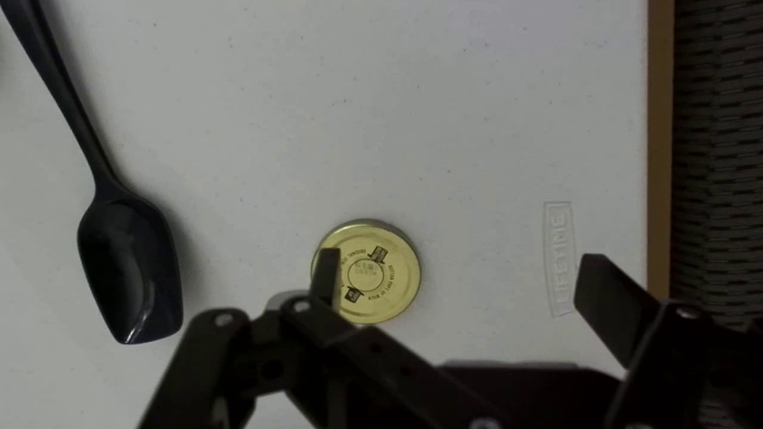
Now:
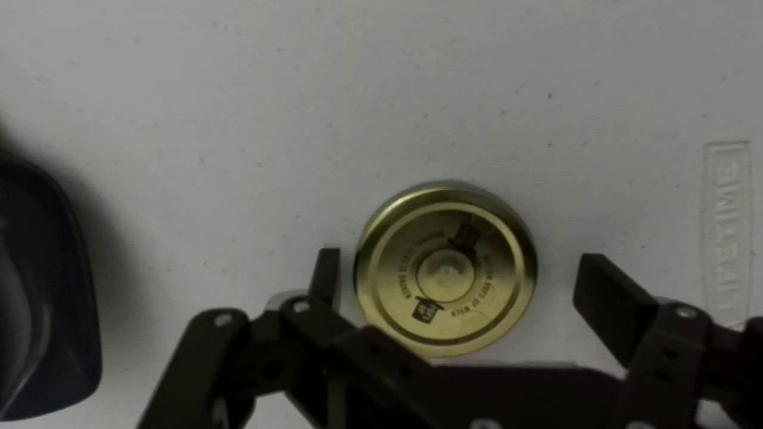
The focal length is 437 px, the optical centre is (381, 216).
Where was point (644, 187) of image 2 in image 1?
[507, 226]
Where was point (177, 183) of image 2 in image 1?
[227, 212]
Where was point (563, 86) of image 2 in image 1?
[456, 166]
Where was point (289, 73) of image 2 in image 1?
[295, 152]
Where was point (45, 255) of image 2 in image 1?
[154, 252]
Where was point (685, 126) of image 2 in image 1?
[531, 191]
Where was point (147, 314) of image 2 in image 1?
[205, 288]
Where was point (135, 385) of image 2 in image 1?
hidden
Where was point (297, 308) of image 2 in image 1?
on the gripper
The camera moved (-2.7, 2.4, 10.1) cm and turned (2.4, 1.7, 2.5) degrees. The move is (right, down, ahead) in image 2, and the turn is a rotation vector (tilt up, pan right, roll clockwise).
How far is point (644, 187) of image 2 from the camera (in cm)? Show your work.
Same point in image 1: (507, 226)
Lens distortion: small
Corrected for the turn = (507, 226) rotated by (-2.4, -1.7, -2.5) degrees = (494, 239)
Parallax in x = 494 − 644 = -150 px
Pixels from centre = 494 − 381 = 113 px
Depth = (focal length × move right − pixels from centre × move ahead) ÷ parallax = (437 × (-2.7) − 113 × 10.1) ÷ (-150) = (-1179.9 − 1141.3) ÷ (-150) = -2321.2 ÷ (-150) = 15.5 cm
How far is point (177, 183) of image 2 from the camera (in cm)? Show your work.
Same point in image 1: (227, 212)
Lens distortion: small
Corrected for the turn = (227, 212) rotated by (-2.4, -1.7, -2.5) degrees = (213, 237)
Parallax in y = 237 − 183 = 54 px
Pixels from centre = 237 − 216 = 21 px
Depth = (focal length × move down − pixels from centre × move ahead) ÷ parallax = (437 × 2.4 − 21 × 10.1) ÷ 54 = (1048.8 − 212.1) ÷ 54 = 836.7 ÷ 54 = 15.5 cm
